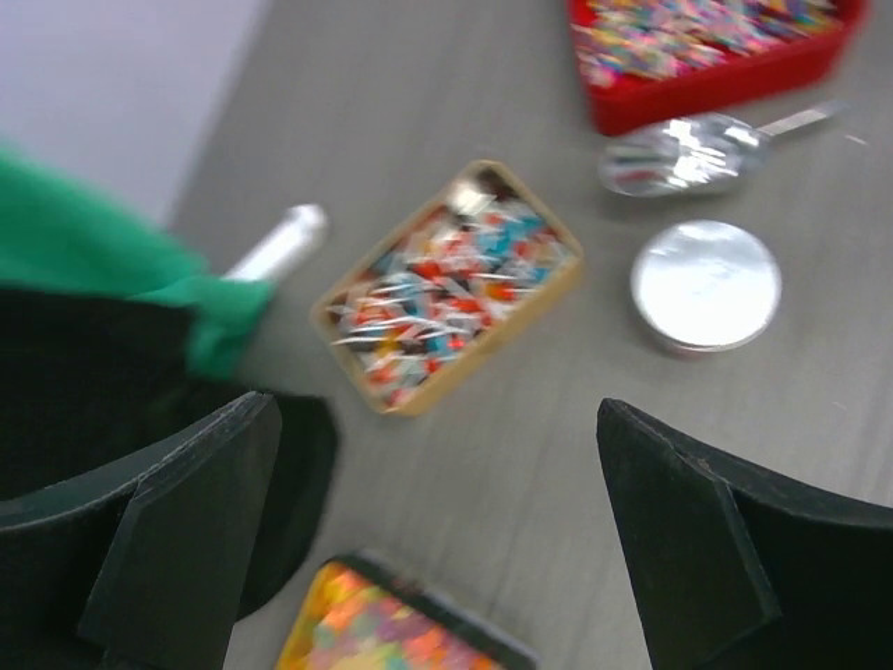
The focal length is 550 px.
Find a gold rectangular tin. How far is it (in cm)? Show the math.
Pixel: (490, 345)
Endpoints: (346, 374), (543, 205)
Span in pixels = sqrt((543 - 346)^2 + (374 - 205)^2) = 260 px
Actual span ≈ 21.3 cm
Distance from the camera = focal length * actual span / span in pixels = 550 * 21.3 / 260 = 45.1 cm
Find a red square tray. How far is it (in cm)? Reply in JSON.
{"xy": [699, 95], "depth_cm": 40.7}
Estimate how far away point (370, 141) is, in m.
0.529
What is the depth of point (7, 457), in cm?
25.1
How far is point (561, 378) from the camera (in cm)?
42.6
